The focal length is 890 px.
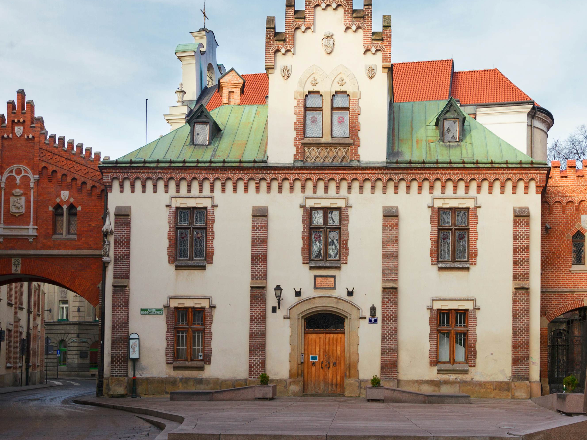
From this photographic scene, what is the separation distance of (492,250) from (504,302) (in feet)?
5.95

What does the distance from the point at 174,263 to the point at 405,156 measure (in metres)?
8.98

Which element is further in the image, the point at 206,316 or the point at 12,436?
the point at 206,316

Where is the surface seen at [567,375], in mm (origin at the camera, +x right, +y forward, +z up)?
(10061, 32718, -5713)

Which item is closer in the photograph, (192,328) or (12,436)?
(12,436)

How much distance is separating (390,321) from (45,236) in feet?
43.2

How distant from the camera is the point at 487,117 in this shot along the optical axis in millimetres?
49017

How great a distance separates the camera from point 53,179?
33.2m

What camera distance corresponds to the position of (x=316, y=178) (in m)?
30.9

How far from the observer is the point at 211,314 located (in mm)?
30902

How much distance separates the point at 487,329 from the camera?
98.8 ft

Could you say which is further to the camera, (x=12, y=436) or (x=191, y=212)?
(x=191, y=212)

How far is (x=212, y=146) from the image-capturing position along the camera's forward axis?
32603 millimetres

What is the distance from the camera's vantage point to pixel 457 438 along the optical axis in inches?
555

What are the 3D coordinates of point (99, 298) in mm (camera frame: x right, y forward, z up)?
(-7105, 32752, -2890)

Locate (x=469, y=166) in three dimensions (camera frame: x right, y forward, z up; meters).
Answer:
(6.08, 30.50, 1.86)

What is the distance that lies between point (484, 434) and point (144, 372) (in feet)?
61.1

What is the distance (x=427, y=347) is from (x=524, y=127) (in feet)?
73.4

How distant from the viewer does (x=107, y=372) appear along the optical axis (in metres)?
31.3

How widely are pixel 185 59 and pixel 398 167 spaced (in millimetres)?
26383

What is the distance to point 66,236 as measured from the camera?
1301 inches
